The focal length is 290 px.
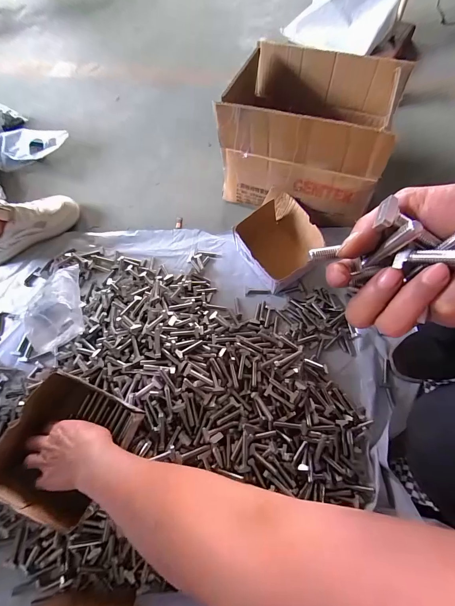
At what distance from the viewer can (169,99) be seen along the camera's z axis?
3.300ft

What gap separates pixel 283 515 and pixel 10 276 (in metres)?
0.800

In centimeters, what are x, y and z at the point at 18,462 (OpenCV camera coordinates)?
(-26.6, 20.3, 39.7)

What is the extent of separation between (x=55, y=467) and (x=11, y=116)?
3.779 ft

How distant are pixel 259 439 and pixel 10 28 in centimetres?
206.7

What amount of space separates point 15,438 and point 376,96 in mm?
892

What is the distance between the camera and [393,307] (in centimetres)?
16.4

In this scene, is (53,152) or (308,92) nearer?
(308,92)

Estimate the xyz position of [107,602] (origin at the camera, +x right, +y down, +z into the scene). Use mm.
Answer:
(-168, 420, 444)

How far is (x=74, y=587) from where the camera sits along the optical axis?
1.527ft

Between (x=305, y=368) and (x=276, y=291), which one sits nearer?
(x=305, y=368)

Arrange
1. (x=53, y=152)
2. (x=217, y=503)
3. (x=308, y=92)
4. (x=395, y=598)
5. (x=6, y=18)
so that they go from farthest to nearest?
(x=6, y=18)
(x=53, y=152)
(x=308, y=92)
(x=217, y=503)
(x=395, y=598)

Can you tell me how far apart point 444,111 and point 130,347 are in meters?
1.199

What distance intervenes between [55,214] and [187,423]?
611 millimetres

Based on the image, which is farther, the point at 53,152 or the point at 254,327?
the point at 53,152

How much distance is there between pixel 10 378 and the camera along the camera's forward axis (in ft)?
2.032

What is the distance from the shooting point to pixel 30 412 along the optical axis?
40.6 cm

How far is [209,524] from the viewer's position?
0.219 m

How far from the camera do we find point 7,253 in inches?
28.58

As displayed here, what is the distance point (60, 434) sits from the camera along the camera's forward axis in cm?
38.3

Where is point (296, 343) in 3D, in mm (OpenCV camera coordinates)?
(137, 78, 574)

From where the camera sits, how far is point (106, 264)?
0.711 meters

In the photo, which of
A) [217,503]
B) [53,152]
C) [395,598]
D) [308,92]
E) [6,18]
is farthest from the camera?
[6,18]
